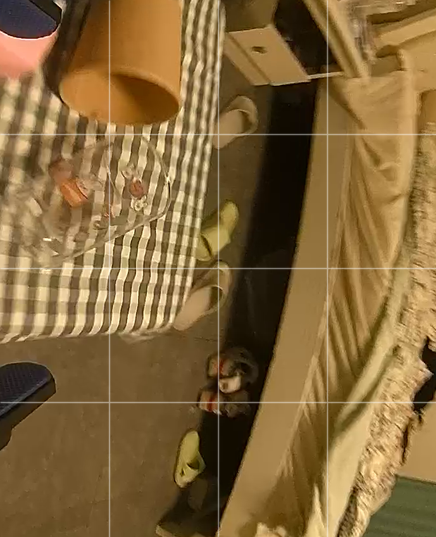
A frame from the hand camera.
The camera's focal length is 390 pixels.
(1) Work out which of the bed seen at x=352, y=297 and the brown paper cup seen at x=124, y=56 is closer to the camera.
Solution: brown paper cup
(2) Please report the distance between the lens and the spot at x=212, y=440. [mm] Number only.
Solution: 1452
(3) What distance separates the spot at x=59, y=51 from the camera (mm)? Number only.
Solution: 238
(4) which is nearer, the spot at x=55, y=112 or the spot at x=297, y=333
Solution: spot at x=55, y=112
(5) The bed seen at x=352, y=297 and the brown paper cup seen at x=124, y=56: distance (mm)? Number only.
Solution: 1085
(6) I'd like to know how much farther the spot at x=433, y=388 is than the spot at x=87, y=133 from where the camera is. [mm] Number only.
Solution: 1306
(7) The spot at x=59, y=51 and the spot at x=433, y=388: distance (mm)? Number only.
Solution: 1910
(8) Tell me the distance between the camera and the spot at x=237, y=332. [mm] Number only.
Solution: 1513
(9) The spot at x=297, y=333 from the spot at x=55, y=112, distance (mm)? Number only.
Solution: 1078
